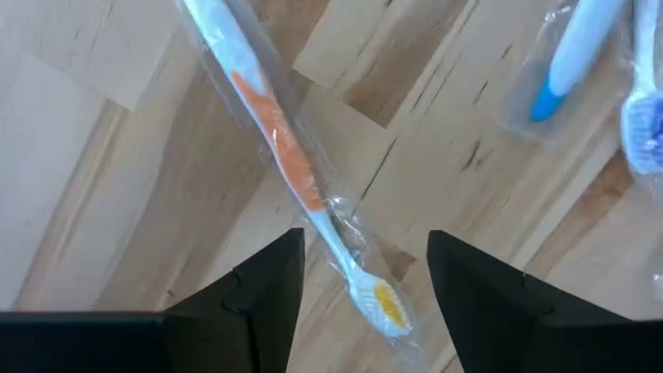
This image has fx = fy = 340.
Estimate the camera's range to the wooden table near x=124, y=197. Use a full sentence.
The wooden table near x=124, y=197 lies at roughly 5.4 inches from the camera.
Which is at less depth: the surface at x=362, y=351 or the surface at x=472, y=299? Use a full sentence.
Looking at the surface at x=362, y=351 and the surface at x=472, y=299, what sits nearer the lens is the surface at x=472, y=299.
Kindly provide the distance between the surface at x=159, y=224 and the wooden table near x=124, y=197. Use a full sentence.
A straight line from the surface at x=159, y=224 to the wooden table near x=124, y=197 would be 0.7 inches long.
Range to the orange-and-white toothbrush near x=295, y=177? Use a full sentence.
The distance from the camera to the orange-and-white toothbrush near x=295, y=177 is 5.4 inches.
